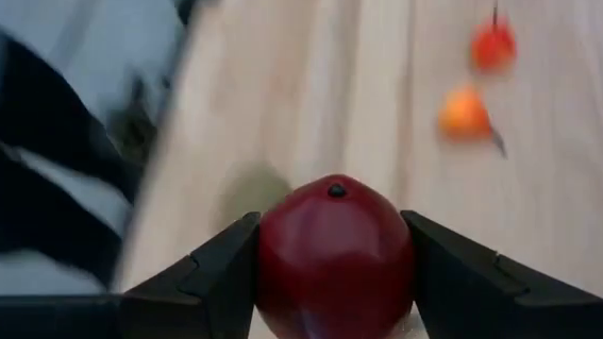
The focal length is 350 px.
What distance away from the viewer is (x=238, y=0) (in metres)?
0.371

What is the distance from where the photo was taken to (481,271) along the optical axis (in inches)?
2.63

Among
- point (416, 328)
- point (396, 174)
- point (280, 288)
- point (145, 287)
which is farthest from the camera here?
point (396, 174)

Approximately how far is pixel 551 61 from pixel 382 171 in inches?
5.68

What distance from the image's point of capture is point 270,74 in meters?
0.321

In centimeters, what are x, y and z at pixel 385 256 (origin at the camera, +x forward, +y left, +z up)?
(8.1, -2.0, -2.1)

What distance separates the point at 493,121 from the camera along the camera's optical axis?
245 mm

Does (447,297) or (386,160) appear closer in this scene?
(447,297)

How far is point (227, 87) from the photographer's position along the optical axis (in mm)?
332

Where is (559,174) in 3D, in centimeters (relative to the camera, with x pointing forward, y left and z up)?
(22.1, -16.6, -0.3)

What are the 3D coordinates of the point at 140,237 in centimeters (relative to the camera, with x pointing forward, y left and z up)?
(30.3, 14.4, -6.1)

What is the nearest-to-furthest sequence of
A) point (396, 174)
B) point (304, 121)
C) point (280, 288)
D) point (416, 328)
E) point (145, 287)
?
point (145, 287) → point (280, 288) → point (416, 328) → point (396, 174) → point (304, 121)

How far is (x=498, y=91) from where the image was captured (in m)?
0.251

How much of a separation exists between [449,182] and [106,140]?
272mm

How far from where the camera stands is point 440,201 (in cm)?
23.7

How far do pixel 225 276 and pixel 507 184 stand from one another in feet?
0.726

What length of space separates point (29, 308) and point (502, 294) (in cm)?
6.8

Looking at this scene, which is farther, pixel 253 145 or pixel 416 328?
pixel 253 145

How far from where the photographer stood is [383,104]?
10.86 inches

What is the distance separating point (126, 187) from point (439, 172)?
282mm

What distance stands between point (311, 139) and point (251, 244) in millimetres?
204

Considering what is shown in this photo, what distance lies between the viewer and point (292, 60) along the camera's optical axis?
320 mm
